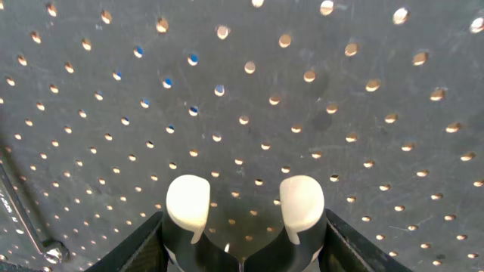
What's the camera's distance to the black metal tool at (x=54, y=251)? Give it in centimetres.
21.4
